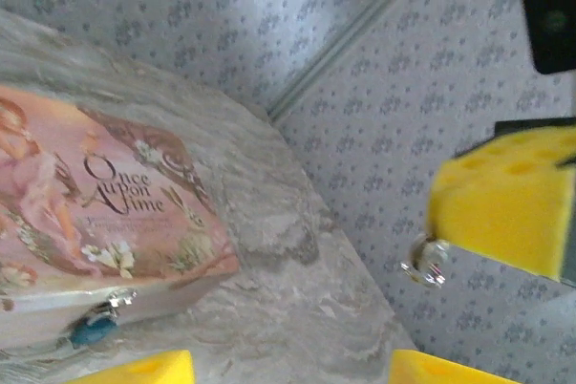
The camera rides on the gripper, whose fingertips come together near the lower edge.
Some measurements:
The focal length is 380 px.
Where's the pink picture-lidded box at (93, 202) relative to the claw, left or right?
left
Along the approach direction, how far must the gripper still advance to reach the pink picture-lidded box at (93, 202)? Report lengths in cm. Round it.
19
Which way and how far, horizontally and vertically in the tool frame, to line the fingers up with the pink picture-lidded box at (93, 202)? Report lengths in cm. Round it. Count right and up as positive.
[-15, -3]
